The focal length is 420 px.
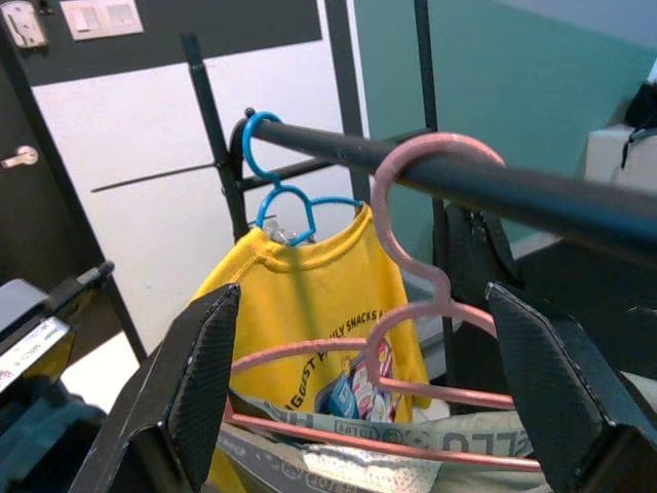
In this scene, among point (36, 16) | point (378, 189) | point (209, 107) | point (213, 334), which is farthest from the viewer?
point (36, 16)

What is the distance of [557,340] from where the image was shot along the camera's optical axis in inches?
3.21

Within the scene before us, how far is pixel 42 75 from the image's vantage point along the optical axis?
93.4cm

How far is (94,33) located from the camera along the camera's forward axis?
0.935 metres

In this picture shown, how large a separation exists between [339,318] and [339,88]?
2.845 feet

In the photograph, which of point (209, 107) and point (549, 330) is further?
point (209, 107)

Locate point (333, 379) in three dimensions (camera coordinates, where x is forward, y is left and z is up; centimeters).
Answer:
(46.5, -0.9, -15.1)

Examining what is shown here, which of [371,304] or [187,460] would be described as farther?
[371,304]

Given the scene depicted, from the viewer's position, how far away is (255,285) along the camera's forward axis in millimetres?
387

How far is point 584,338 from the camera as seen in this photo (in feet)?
0.267

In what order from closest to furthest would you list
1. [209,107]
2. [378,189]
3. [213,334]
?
[213,334], [378,189], [209,107]

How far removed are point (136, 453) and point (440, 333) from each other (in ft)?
2.991

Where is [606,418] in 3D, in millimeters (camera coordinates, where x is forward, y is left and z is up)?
(68, -45, -28)

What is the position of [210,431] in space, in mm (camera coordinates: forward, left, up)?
(82, 22, -37)

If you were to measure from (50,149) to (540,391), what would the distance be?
1165 millimetres

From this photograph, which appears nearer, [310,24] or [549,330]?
[549,330]

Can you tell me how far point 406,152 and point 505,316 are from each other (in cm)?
9.3

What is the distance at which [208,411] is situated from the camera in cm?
8.2

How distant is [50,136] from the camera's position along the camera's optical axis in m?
0.979

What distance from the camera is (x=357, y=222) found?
505 mm

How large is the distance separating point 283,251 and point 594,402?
0.348m

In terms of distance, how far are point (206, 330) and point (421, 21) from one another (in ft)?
2.046

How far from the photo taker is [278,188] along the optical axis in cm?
41.5
